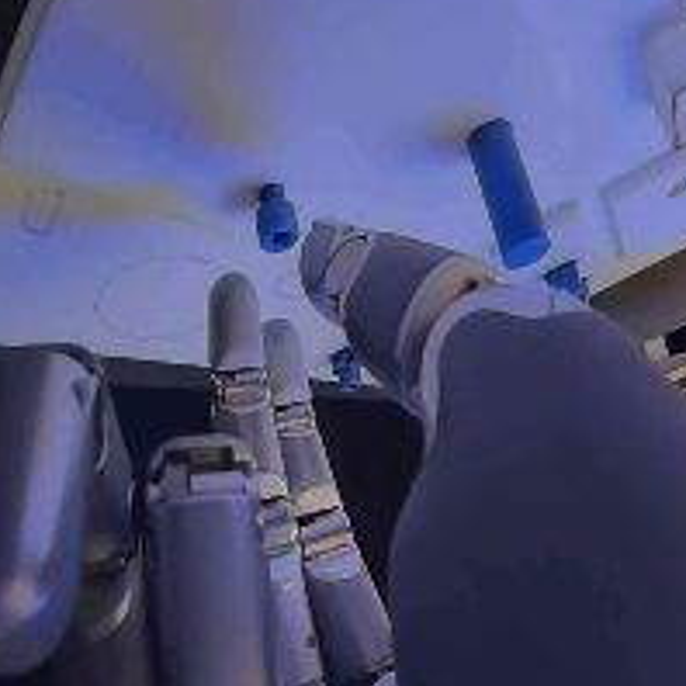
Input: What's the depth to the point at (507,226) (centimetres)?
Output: 13.8 centimetres
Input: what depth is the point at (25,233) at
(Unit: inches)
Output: 5.7 inches
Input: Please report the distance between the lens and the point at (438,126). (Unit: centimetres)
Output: 15.9 centimetres
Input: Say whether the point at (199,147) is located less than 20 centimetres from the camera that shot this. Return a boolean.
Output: true
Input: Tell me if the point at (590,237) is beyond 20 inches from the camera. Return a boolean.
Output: false
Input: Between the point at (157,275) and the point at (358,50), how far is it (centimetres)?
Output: 11.4 centimetres
